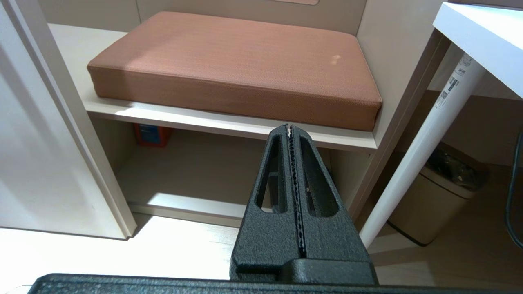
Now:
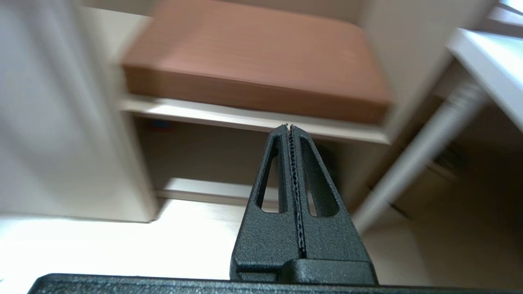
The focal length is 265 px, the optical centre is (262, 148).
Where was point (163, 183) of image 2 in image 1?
[147, 198]
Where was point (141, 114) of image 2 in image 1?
[112, 118]
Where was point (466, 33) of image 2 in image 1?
[446, 6]
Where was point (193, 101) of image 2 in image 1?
[166, 105]
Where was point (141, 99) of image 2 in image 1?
[112, 103]
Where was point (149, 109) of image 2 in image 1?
[120, 112]
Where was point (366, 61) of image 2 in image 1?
[357, 63]
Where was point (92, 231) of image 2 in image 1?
[67, 246]
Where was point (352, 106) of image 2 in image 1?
[336, 108]
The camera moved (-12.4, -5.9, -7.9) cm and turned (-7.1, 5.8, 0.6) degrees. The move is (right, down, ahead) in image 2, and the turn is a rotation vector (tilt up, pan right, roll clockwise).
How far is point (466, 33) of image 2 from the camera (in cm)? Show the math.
In image 1: (446, 6)
Lens distortion: small
Corrected for the turn = (446, 6) rotated by (7.1, -5.8, -0.6) degrees = (419, -30)
Shift in y = -30 − 33 = -63 px
Pixels from centre = -30 − 148 = -178 px
Depth = (focal length × move down − pixels from centre × move ahead) / shift = (265 × (-5.9) − (-178) × (-7.9)) / (-63) = (-1563.5 − 1406.2) / (-63) = -2969.7 / (-63) = 47.1 cm
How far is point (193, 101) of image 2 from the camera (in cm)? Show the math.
In image 1: (166, 105)
Lens distortion: small
Corrected for the turn = (166, 105) rotated by (7.1, -5.8, -0.6) degrees = (130, 69)
Shift in x = 130 − 193 = -63 px
Pixels from centre = 130 − 262 = -132 px
Depth = (focal length × move right − pixels from centre × move ahead) / shift = (265 × (-12.4) − (-132) × (-7.9)) / (-63) = (-3286 − 1042.8) / (-63) = -4328.8 / (-63) = 68.7 cm
